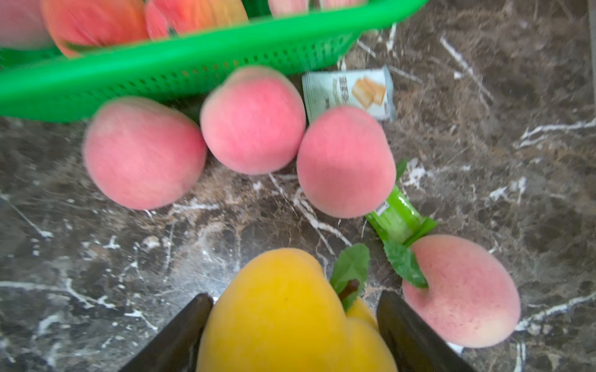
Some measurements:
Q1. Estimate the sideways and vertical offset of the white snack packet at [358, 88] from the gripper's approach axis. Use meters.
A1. 0.058 m right; 0.075 m up

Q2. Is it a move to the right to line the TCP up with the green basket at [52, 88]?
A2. nope

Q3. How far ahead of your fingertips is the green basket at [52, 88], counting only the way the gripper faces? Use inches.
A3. 2.1 in

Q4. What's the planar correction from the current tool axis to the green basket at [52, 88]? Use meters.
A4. 0.126 m left; 0.081 m up

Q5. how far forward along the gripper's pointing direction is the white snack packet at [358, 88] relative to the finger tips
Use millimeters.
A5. 156 mm

